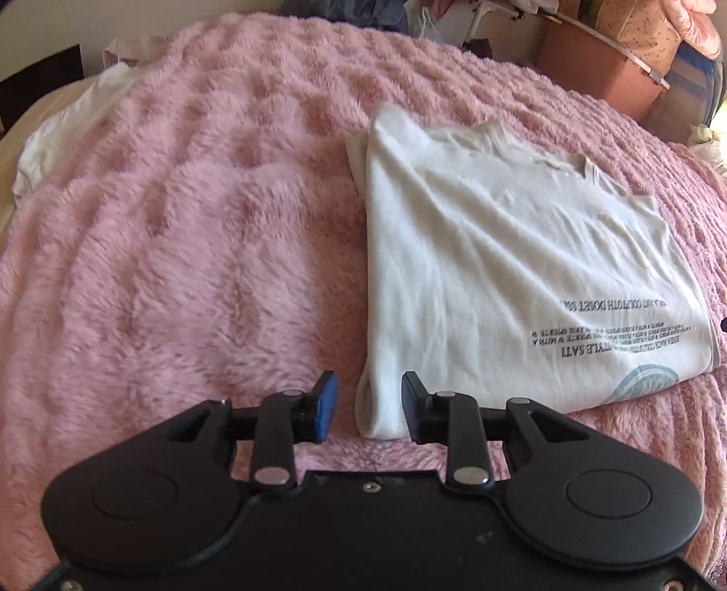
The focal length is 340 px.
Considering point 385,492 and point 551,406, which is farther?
point 551,406

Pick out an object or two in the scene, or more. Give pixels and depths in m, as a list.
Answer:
- pink fluffy blanket (181, 254): 0.195 m
- white T-shirt (491, 263): 0.237 m
- brown container (604, 68): 0.918 m

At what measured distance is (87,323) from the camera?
154mm

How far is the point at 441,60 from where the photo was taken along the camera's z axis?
0.567 m

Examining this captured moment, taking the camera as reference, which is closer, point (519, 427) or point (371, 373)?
point (519, 427)

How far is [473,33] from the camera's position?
110.4cm

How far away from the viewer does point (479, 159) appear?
0.332 m

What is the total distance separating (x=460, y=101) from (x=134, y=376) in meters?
0.469

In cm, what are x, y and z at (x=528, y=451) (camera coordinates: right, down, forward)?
(3.6, 3.6, 6.8)

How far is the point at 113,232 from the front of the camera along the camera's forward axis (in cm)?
18.5

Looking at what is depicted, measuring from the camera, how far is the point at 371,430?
0.175m

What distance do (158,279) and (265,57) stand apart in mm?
373

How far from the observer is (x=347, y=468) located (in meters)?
0.162

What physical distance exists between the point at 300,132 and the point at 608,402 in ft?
1.174

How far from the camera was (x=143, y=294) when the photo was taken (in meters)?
0.174

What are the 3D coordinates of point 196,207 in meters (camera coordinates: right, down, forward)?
(-0.127, -0.064, 0.215)

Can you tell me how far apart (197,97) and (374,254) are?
27.7 centimetres

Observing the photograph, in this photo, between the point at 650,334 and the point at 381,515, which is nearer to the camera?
the point at 381,515
